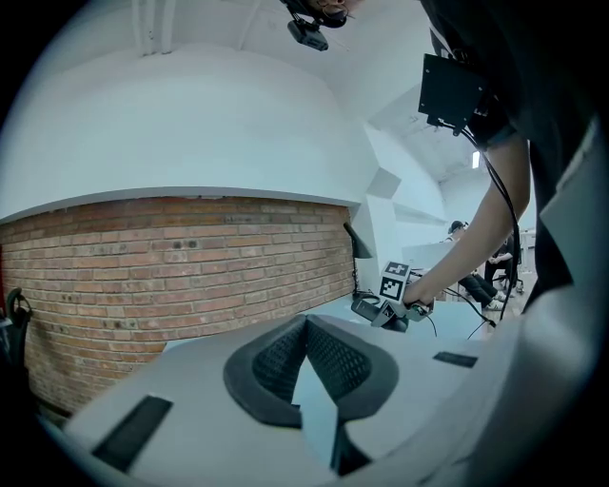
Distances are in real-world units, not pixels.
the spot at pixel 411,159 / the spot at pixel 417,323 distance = 2.982 m
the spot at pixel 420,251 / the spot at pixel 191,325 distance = 1.877 m
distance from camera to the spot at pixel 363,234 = 1.051 m
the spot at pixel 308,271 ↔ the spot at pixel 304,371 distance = 0.578 m
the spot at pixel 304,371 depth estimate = 0.339 m
